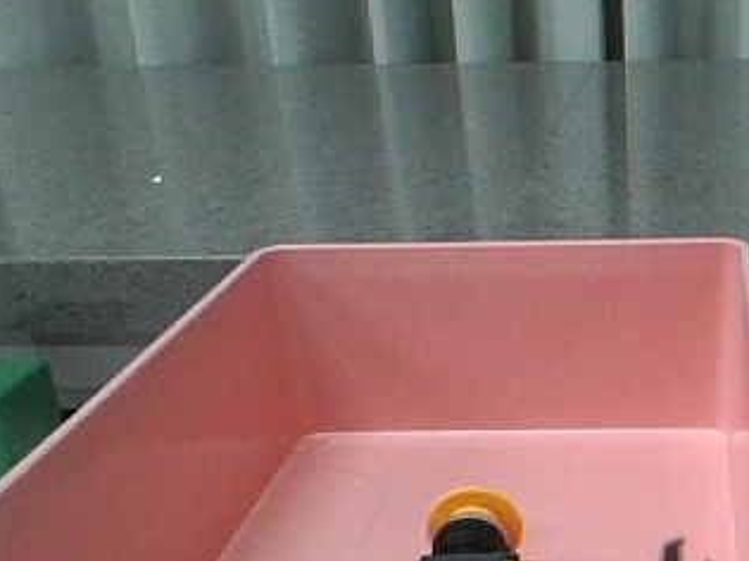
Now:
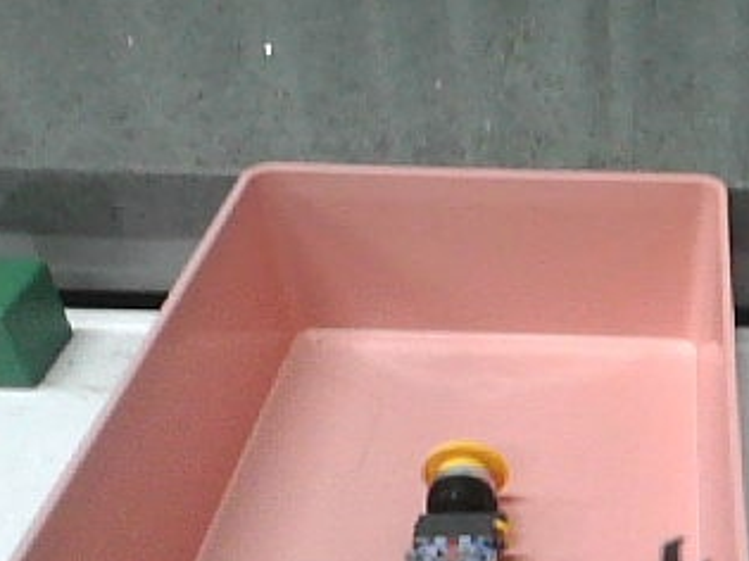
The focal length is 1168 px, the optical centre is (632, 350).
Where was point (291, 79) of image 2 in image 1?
[310, 198]
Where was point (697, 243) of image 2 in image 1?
[722, 310]
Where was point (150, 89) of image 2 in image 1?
[170, 208]
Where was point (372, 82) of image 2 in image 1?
[390, 197]
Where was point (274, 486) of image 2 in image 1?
[266, 558]
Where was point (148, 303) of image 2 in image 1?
hidden
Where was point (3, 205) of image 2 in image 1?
[10, 306]
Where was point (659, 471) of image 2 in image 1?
[692, 536]
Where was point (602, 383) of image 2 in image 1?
[627, 463]
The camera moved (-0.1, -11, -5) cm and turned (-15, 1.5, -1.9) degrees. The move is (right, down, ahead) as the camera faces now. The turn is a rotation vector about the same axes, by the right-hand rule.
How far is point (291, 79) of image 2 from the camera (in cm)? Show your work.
Same point in image 1: (310, 198)
Lens distortion: small
Corrected for the turn = (310, 198) rotated by (15, -1.5, 1.9) degrees = (262, -147)
Shift in y = -147 - 79 = -226 px
Pixels from centre = -147 - 350 = -497 px
Depth = (focal length · move down - pixels from centre · move ahead) / shift = (1168 · (-11) - (-497) · (-5)) / (-226) = (-12848 - 2485) / (-226) = -15333 / (-226) = 67.8 cm
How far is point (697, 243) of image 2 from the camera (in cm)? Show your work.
Same point in image 1: (722, 310)
Lens distortion: small
Corrected for the turn = (722, 310) rotated by (15, -1.5, 1.9) degrees = (701, -3)
Shift in y = -3 - 243 = -246 px
Pixels from centre = -3 - 350 = -353 px
Depth = (focal length · move down - pixels from centre · move ahead) / shift = (1168 · (-11) - (-353) · (-5)) / (-246) = (-12848 - 1765) / (-246) = -14613 / (-246) = 59.4 cm
